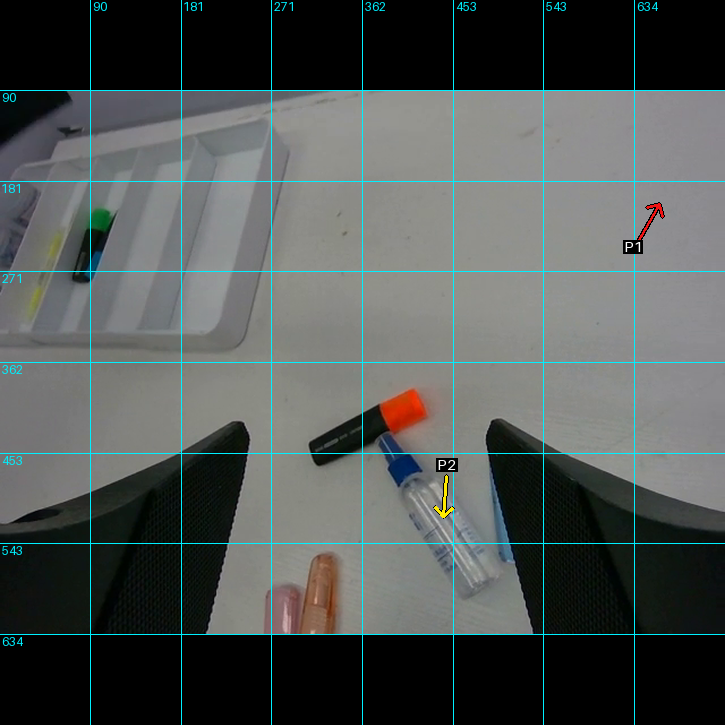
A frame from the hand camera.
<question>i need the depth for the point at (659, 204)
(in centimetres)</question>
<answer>36.1 cm</answer>
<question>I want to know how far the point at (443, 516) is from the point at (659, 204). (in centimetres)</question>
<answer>30.7 cm</answer>
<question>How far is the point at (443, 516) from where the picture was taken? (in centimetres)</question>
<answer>31.8 cm</answer>
